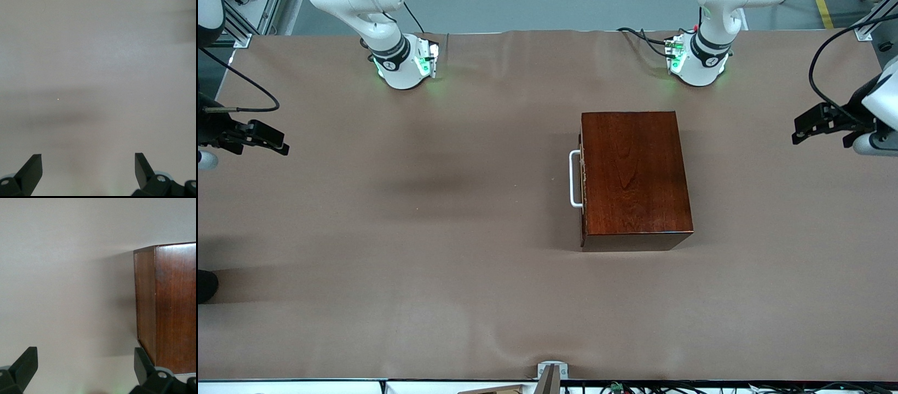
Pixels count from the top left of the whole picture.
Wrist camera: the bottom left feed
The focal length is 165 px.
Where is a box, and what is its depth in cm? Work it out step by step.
Pixel: (188, 309)
Edge pixels: (181, 243), (187, 372)
Size in pixels = √((187 − 181)² + (372 − 243)²) = 129 px
True size ≈ 33.7 cm
Depth = focal length × true size ÷ size in pixels = 165 × 33.7 ÷ 129 = 43.1 cm
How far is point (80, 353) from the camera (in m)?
0.66
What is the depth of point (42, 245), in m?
0.58
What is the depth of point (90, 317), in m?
0.63
